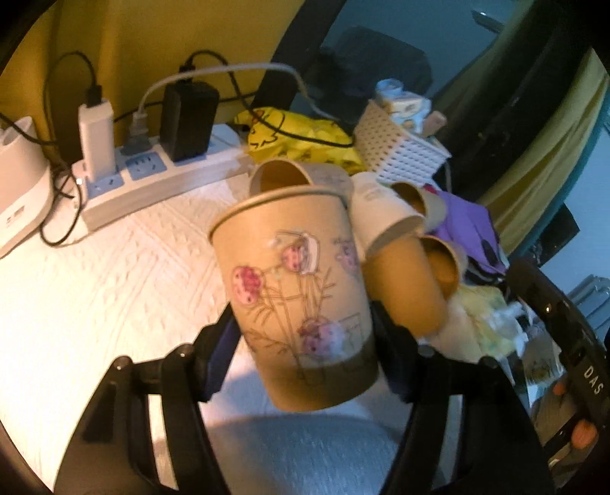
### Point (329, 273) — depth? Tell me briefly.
Along the camera's viewing axis, point (329, 273) is 8.5 centimeters out.

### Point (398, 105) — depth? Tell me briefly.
Along the camera's viewing axis, point (398, 105) is 21.4 centimeters out.

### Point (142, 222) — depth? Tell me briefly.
Along the camera's viewing axis, point (142, 222) is 16.2 centimeters out.

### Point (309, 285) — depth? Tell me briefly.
Along the camera's viewing axis, point (309, 285) is 8.2 centimeters out.

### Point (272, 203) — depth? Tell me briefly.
Along the camera's viewing axis, point (272, 203) is 8.5 centimeters out.

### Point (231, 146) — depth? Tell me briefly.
Along the camera's viewing axis, point (231, 146) is 22.2 centimeters out.

